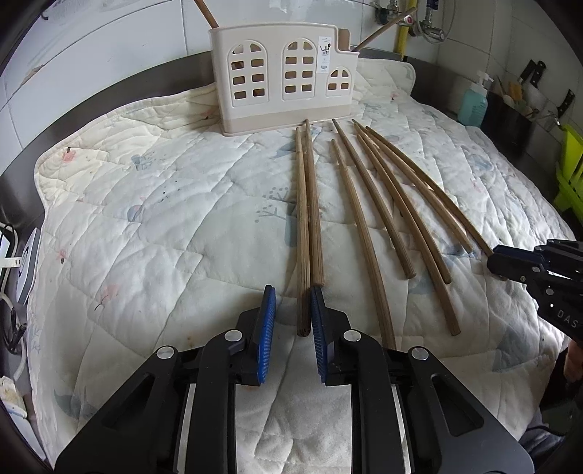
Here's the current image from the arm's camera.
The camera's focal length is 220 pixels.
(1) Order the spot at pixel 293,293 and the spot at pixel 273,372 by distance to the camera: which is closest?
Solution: the spot at pixel 273,372
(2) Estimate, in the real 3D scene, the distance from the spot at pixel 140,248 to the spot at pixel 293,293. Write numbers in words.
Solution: one hundred twenty-three millimetres
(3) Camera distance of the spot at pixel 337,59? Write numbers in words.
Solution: two hundred eighteen millimetres
